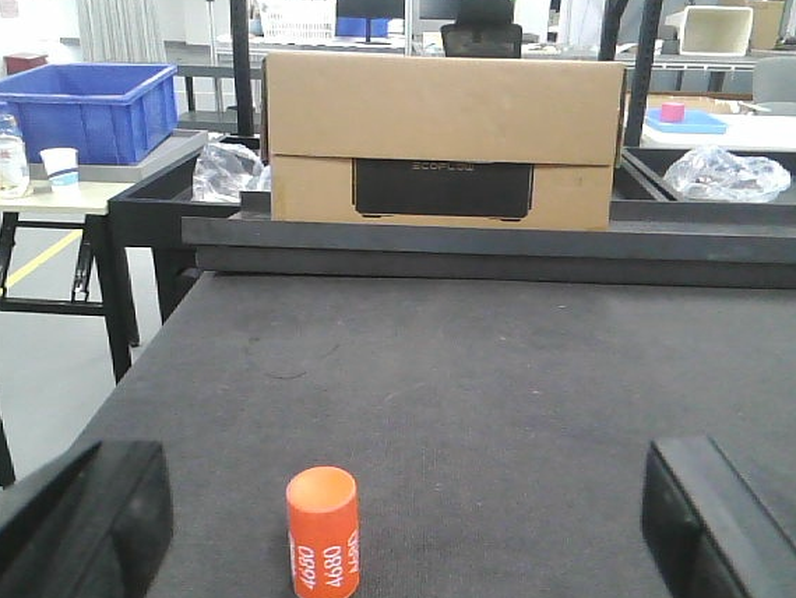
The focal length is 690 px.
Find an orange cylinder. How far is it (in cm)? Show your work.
Position in the image: (321, 495)
Edges: (289, 538), (357, 534)
Size in the image = √((357 - 289)² + (538 - 534)²) = 68 px
Real size ≈ 4.4 cm
Distance = focal length × real size / size in the image = 690 × 4.4 / 68 = 44.6 cm
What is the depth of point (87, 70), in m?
1.759
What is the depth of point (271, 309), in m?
0.869
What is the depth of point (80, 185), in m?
1.457
